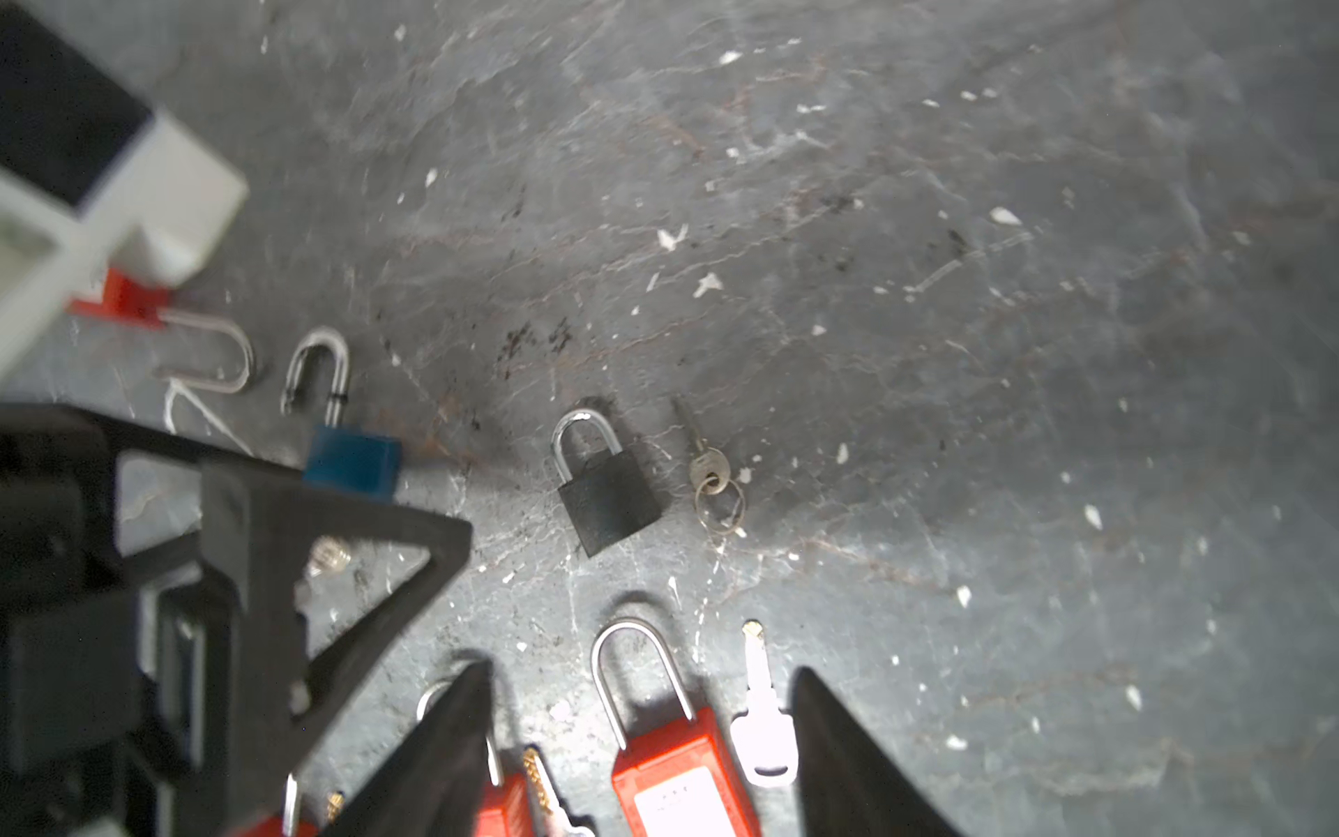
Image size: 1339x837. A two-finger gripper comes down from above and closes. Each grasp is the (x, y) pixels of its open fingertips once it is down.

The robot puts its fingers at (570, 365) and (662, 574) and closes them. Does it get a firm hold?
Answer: Yes

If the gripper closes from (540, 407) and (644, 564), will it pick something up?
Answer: Yes

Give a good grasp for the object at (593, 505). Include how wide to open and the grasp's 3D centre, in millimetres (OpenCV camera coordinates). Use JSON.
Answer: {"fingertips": [[542, 507], [660, 440]], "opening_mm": 54, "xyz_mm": [-16, 21, 188]}

